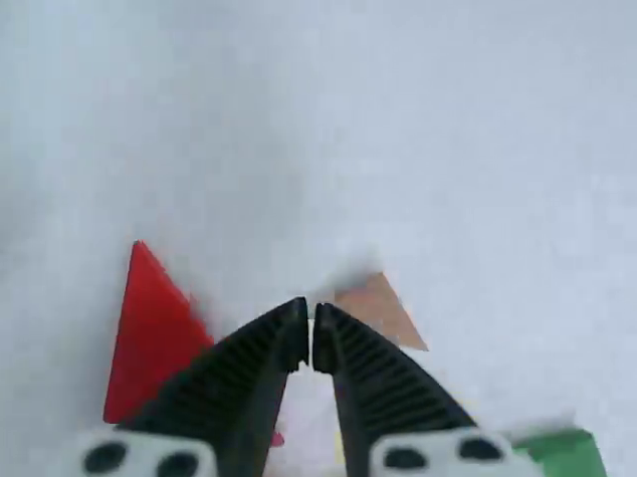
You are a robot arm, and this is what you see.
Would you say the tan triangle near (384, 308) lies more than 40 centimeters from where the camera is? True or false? False.
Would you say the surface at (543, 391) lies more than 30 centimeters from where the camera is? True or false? False.
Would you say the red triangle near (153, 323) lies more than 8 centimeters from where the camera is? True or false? True.
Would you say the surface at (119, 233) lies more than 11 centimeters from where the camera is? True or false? True.
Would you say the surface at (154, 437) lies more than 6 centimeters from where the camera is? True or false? True.
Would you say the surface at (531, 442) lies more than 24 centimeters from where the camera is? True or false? False.
